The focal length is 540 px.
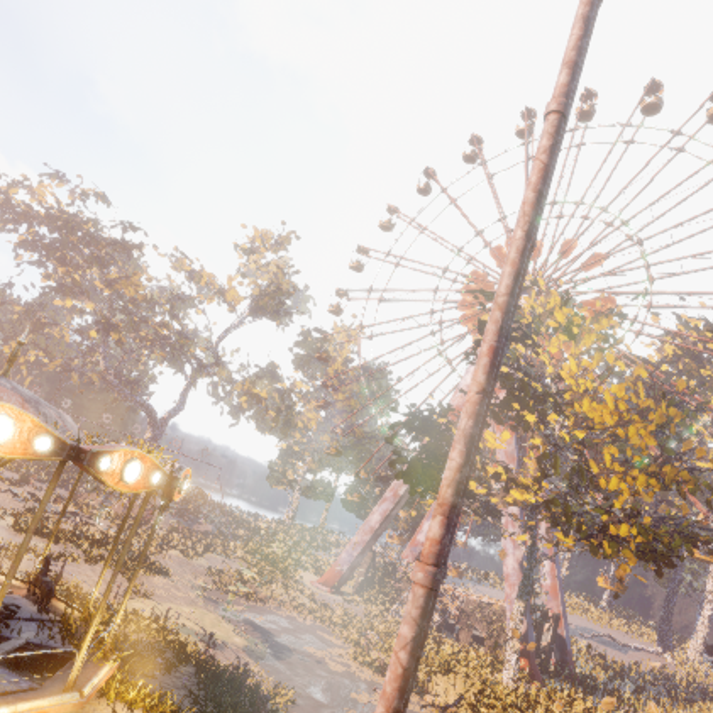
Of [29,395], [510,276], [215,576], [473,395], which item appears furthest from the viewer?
[215,576]

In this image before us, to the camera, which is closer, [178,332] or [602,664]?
[602,664]

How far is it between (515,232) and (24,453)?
653 centimetres

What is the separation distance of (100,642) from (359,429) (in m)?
67.3

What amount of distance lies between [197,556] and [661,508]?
185ft

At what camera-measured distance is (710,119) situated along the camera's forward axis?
4454 centimetres

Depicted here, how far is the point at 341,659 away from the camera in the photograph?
23.4m

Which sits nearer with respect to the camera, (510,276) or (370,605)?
(510,276)

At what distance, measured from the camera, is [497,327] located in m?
4.20

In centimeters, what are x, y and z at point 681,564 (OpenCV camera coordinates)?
(3597, 2330, 6103)

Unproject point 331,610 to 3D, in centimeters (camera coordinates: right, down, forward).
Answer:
(-157, 1516, 3163)

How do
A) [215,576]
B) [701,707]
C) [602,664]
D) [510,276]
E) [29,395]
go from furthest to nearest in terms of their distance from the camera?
[602,664] > [701,707] > [215,576] > [29,395] > [510,276]

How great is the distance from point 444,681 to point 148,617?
1310 centimetres

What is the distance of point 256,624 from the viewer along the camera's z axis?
24.3 m

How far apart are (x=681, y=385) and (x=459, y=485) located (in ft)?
73.0

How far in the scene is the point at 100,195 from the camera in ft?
153

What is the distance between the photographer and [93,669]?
922cm

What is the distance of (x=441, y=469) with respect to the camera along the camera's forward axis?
2407 cm

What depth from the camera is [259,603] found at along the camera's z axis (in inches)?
1137

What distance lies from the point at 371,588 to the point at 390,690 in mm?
39896

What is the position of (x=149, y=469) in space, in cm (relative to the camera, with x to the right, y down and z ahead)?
(-335, 184, 853)

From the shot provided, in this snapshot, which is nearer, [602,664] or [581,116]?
[602,664]

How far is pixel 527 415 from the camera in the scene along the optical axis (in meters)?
24.1
